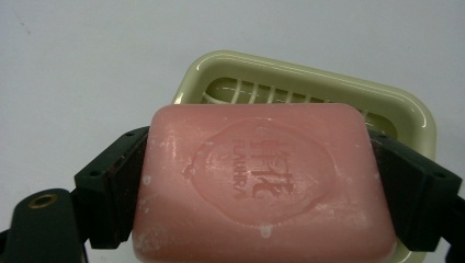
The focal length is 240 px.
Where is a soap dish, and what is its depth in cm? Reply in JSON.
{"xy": [229, 78], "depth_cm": 13.6}
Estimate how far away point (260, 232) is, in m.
0.061
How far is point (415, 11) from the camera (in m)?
0.167
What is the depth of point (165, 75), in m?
0.169
